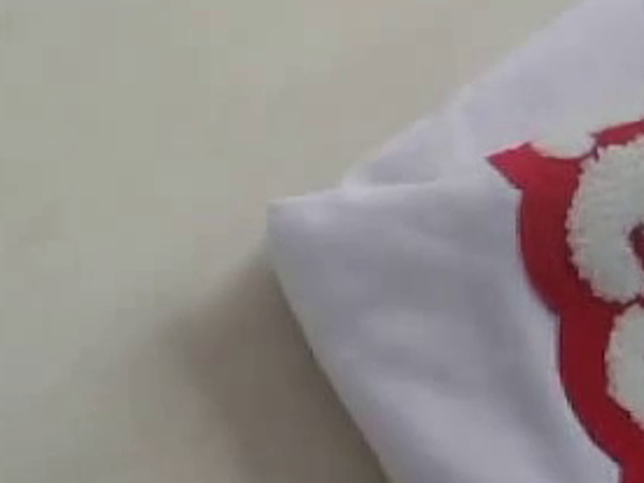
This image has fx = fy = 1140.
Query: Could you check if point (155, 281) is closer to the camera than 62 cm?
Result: Yes
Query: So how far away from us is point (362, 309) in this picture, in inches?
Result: Maybe 12.5 in.
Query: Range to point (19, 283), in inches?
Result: I'd estimate 12.7 in.
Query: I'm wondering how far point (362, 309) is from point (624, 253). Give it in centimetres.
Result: Best guess: 7.5 cm.
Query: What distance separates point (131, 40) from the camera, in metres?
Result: I'd estimate 0.346 m.
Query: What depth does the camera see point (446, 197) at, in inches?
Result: It's 12.9 in away.
